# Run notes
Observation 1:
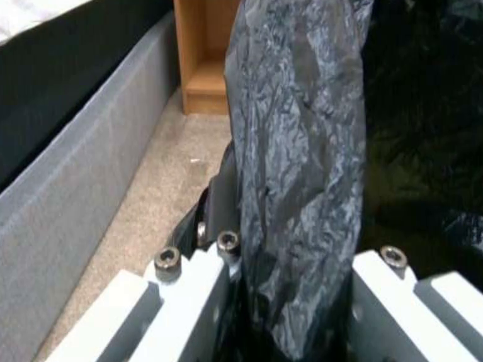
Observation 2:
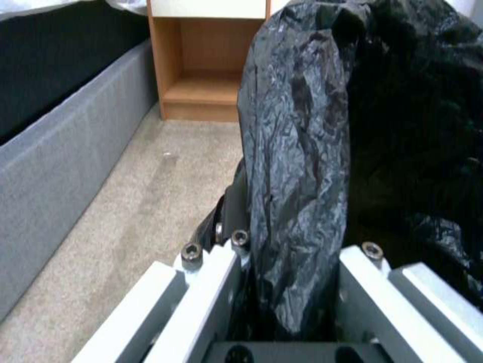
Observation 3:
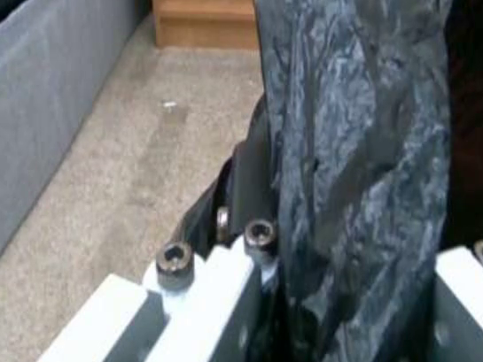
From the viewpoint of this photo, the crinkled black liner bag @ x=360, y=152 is 0.086 m away.
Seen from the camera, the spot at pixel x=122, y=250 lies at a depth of 0.579 m.
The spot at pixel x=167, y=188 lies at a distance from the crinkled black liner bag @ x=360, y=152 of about 0.586 m.
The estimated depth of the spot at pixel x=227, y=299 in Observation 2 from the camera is 0.083 m.
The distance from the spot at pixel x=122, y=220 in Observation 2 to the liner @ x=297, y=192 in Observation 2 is 0.583 m.
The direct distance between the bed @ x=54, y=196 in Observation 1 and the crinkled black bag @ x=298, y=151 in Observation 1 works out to 0.494 m.
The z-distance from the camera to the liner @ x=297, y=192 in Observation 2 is 0.089 m.
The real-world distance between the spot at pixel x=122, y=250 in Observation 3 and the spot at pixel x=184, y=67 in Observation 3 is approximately 0.411 m.
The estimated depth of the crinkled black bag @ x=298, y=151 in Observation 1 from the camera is 0.093 m.
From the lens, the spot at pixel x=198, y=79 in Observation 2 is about 1.060 m away.
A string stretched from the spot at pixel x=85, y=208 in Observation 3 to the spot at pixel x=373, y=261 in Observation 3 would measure 0.602 m.
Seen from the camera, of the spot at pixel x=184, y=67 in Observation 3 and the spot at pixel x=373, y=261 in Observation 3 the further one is the spot at pixel x=184, y=67 in Observation 3.
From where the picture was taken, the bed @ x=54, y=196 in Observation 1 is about 0.473 m away.
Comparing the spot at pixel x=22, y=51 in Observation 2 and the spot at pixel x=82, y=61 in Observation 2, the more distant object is the spot at pixel x=82, y=61 in Observation 2.
